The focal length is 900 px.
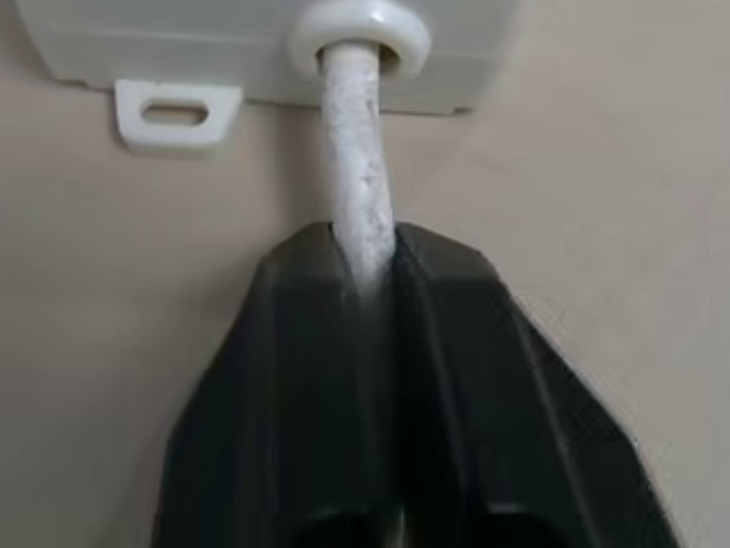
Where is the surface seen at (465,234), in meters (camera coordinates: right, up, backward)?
(0.012, 0.005, -0.111)

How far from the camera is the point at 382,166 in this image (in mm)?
99

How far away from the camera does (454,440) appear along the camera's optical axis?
0.219 feet

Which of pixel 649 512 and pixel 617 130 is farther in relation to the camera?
pixel 617 130

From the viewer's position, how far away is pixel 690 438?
0.105 meters

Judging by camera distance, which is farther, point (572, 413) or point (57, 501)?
point (57, 501)

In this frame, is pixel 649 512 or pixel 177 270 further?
pixel 177 270

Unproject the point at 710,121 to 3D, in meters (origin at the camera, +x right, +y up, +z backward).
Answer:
(0.045, 0.020, -0.119)

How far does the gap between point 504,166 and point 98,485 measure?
6.2cm

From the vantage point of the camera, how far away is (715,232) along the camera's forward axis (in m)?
0.114

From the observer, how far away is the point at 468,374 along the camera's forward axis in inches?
2.75

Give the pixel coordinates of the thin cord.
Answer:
(357, 146)

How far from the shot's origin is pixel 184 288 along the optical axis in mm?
106

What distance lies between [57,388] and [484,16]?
0.064 m

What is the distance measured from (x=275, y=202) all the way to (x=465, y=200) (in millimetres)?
24

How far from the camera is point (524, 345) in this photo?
0.073 metres

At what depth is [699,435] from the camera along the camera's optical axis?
0.105 m

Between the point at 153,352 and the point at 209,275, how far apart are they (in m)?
0.012
